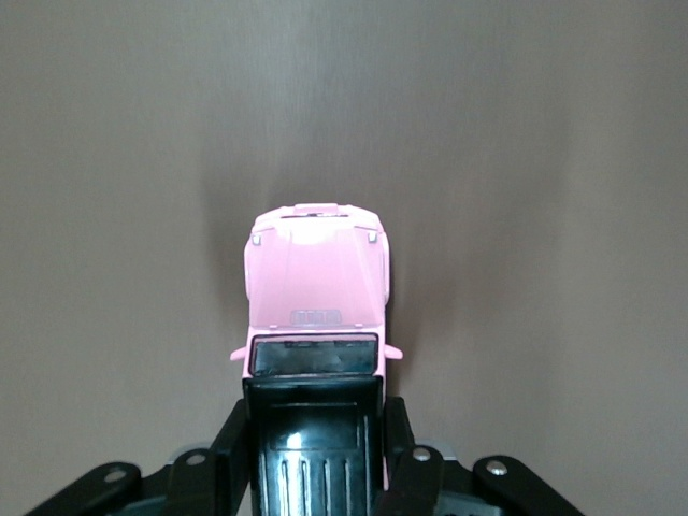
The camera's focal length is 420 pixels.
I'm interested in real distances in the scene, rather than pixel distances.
Question: Let me check the distance from pixel (387, 447) to pixel (371, 415).
Answer: around 1.0 centimeters

Question: Can you see the jeep? True or false?
Answer: true

